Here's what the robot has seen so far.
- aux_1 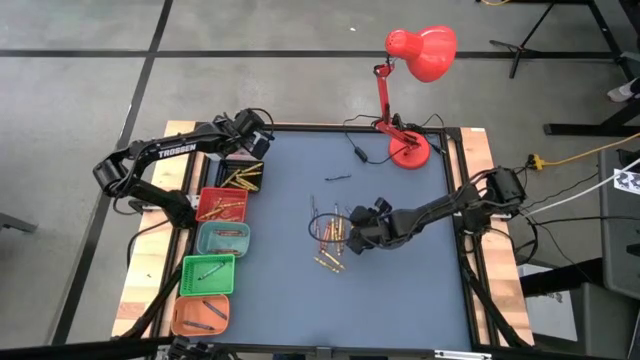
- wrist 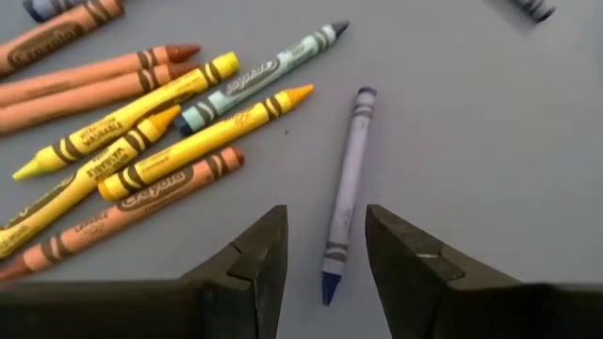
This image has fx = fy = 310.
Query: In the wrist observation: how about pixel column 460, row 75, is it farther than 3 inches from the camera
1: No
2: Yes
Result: 2
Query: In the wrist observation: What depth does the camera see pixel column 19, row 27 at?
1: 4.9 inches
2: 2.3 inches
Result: 1
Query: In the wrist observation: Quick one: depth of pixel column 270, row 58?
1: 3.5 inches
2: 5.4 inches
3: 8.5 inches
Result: 2
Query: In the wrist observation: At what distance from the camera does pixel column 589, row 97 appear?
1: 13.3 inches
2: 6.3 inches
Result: 2
